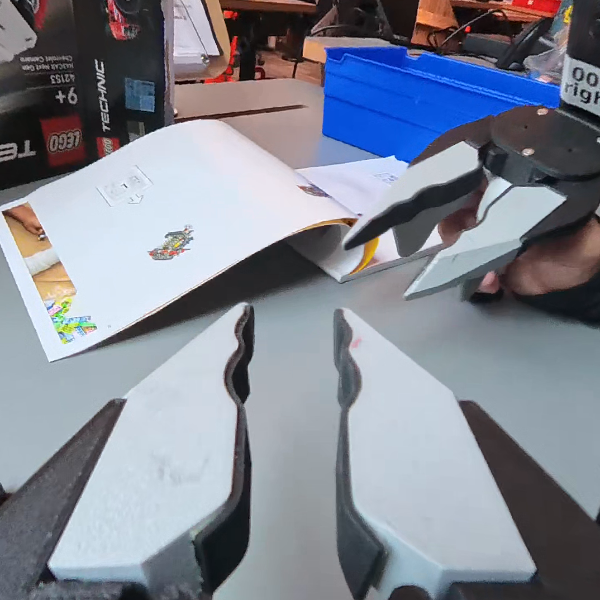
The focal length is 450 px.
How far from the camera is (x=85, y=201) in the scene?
350mm

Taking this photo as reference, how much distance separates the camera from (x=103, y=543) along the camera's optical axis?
6.2cm

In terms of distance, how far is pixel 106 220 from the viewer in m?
0.328

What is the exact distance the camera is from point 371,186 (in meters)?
0.513

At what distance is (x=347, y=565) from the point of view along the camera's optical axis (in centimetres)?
7.2

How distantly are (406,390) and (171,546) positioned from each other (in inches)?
2.21

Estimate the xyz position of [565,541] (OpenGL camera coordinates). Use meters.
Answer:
(0.039, -0.036, -0.063)

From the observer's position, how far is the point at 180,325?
27.9cm

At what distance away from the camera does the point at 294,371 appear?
25.9 centimetres

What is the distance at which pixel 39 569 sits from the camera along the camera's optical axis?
58mm

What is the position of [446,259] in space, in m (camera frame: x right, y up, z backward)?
(0.073, 0.018, -0.231)

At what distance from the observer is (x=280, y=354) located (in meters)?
0.270

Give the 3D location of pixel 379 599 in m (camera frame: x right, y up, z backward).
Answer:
(0.030, -0.116, -0.160)
